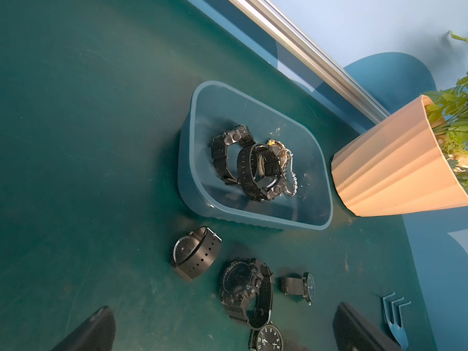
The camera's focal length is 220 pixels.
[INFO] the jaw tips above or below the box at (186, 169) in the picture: below
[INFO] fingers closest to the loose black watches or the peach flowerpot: the loose black watches
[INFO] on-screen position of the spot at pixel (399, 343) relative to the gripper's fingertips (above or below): below
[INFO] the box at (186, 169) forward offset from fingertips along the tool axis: 14.2 centimetres
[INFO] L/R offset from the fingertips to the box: left 4.0 centimetres
